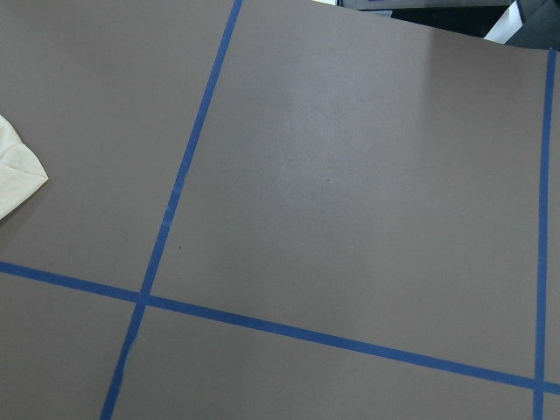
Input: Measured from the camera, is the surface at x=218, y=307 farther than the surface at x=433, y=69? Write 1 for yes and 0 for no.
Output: 0
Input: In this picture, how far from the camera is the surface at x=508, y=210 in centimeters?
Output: 44.8 cm
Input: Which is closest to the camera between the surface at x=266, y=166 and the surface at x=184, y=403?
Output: The surface at x=184, y=403
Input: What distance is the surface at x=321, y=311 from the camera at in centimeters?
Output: 40.4 cm
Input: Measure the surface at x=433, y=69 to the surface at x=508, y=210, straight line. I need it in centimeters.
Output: 19.0 cm
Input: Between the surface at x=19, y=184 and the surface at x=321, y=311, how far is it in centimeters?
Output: 33.6 cm
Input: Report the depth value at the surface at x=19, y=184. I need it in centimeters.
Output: 41.6 cm
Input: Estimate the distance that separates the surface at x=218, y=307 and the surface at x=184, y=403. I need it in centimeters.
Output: 9.0 cm
